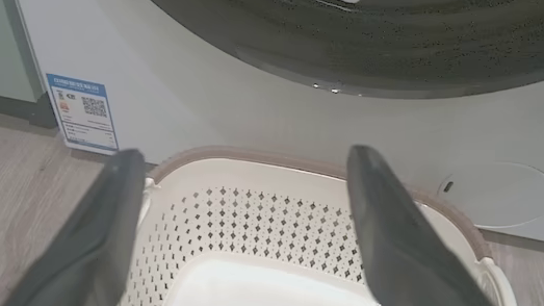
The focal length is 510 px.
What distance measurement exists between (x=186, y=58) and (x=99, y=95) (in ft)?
0.426

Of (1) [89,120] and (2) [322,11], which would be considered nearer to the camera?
(2) [322,11]

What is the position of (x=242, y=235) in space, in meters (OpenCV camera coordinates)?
(-0.032, 0.091, 0.564)

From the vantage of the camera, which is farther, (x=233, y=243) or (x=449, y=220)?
(x=233, y=243)

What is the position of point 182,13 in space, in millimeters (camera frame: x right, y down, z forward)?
(-74, -116, 415)

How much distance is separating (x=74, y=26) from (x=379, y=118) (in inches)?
12.45

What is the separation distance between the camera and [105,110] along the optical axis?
58.5cm

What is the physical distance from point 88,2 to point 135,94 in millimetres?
114

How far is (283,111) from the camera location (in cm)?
52.7

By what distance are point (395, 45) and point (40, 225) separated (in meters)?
0.465

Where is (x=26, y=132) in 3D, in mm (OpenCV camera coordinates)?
(-348, -29, 712)

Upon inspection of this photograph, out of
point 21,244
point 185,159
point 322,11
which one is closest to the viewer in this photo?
point 322,11

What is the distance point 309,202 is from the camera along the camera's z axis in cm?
51.8

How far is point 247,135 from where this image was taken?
56.5cm

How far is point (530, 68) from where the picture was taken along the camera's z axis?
378mm

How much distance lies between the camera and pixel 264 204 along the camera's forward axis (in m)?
0.531

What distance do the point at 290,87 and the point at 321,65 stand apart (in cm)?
8.5

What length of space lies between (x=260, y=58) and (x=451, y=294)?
0.375m

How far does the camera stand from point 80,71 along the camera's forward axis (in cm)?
54.3

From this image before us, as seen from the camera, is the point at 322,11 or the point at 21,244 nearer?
the point at 322,11

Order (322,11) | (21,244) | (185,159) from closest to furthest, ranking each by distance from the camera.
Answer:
1. (322,11)
2. (185,159)
3. (21,244)

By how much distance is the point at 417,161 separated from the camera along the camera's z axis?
21.41 inches

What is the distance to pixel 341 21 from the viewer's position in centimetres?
39.7
